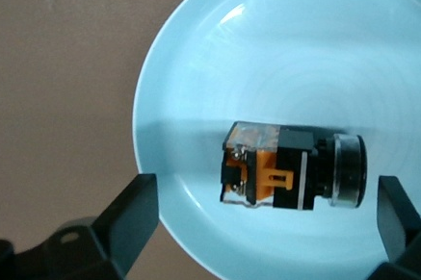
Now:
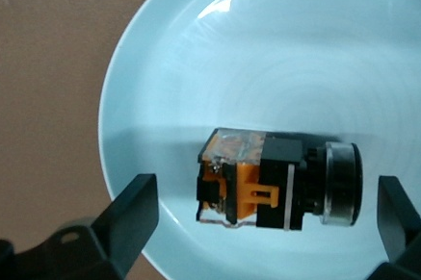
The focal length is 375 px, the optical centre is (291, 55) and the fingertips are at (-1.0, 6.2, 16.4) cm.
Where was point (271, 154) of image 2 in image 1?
[286, 143]
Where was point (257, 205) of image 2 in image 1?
[274, 188]
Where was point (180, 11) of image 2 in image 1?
[205, 16]
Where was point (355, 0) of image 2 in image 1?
[361, 7]
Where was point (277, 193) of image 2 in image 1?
[292, 177]
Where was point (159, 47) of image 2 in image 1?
[186, 49]
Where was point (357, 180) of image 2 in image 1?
[362, 167]
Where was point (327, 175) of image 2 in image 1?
[335, 163]
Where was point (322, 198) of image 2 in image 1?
[331, 183]
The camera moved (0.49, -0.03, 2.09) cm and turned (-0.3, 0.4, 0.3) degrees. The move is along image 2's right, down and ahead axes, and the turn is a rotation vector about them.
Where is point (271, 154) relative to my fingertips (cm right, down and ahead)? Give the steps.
Match in image 1: (286, 143)
Lens distortion: small
Corrected for the turn = (286, 143) rotated by (0.3, -0.4, -0.3) degrees = (284, 141)
Shift in x = 284 − 271 = 13 px
Pixels from centre = 284 − 291 = -7 px
Depth = (focal length × move right − pixels from centre × move ahead) / shift = (375 × 0.49 − (-7) × 2.09) / 13 = (183.75 − (-14.63)) / 13 = 198.38 / 13 = 15.3 cm
Right of the camera = (x − centre x) × depth / focal length = (271 − 291) × 15.3 / 375 = -0.8 cm
Down from the camera = (y − centre y) × depth / focal length = (154 − 55) × 15.3 / 375 = 4.0 cm
Offset = (right, down, depth) − fingertips = (-0.8, 4.0, 15.3) − (-1.0, 6.2, 16.4) = (0.2, -2.2, -1.1) cm
Is that point where the fingertips would close? no
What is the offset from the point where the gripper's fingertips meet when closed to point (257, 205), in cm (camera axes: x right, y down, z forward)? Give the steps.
Match in image 1: (274, 188)
Lens distortion: small
Corrected for the turn = (274, 188) rotated by (0.3, -0.4, -0.3) degrees = (272, 186)
Shift in y = 186 − 205 = -19 px
Pixels from centre = 186 − 55 = 131 px
Depth = (focal length × move down − pixels from centre × move ahead) / shift = (375 × (-0.03) − 131 × 2.09) / (-19) = (-11.25 − 273.79) / (-19) = -285.04 / (-19) = 15.0 cm
Right of the camera = (x − centre x) × depth / focal length = (257 − 291) × 15.0 / 375 = -1.4 cm
Down from the camera = (y − centre y) × depth / focal length = (205 − 55) × 15.0 / 375 = 6.0 cm
Offset = (right, down, depth) − fingertips = (-1.4, 6.0, 15.0) − (-1.0, 6.2, 16.4) = (-0.4, -0.2, -1.4) cm
Is that point where the fingertips would close? yes
